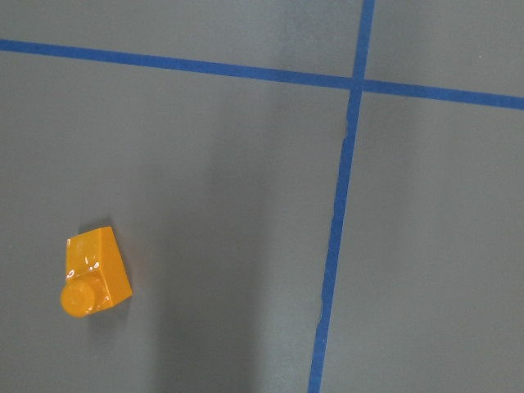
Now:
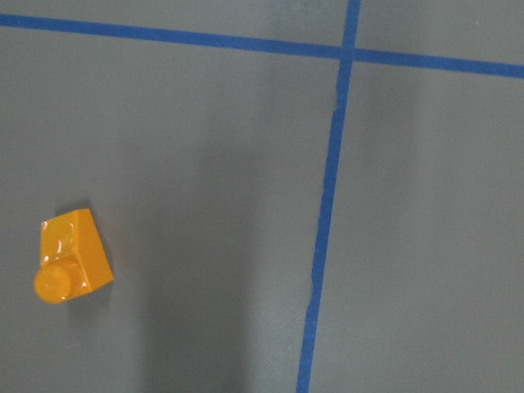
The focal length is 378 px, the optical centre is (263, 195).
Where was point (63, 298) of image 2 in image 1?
[87, 312]
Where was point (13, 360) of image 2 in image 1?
[34, 370]
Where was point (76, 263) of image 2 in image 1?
[99, 278]
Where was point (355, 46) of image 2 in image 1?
[365, 77]
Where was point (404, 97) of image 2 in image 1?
[410, 126]
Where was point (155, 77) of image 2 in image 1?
[176, 104]
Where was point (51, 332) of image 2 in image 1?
[72, 343]
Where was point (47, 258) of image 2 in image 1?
[72, 273]
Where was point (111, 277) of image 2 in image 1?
[130, 292]
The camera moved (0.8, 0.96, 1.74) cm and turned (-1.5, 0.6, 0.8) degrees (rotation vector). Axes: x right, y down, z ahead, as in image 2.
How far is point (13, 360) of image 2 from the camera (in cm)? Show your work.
In image 1: (34, 370)
Lens distortion: small
Without the rotation = (34, 370) rotated by (1.5, -0.6, -0.8) degrees = (34, 362)
Shift in x = 34 - 13 = 21 px
Pixels from centre = 34 - 263 = -229 px
Depth = (focal length * move right - pixels from centre * move ahead) / shift = (378 * 0.8 - (-229) * 1.74) / 21 = (302.4 - (-398.46)) / 21 = 700.86 / 21 = 33.4 cm
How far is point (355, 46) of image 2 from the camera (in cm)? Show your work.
In image 1: (365, 77)
Lens distortion: small
Without the rotation = (365, 77) rotated by (1.5, -0.6, -0.8) degrees = (360, 65)
Shift in y = 65 - 46 = 19 px
Pixels from centre = 65 - 195 = -130 px
Depth = (focal length * move down - pixels from centre * move ahead) / shift = (378 * 0.96 - (-130) * 1.74) / 19 = (362.88 - (-226.2)) / 19 = 589.08 / 19 = 31.0 cm
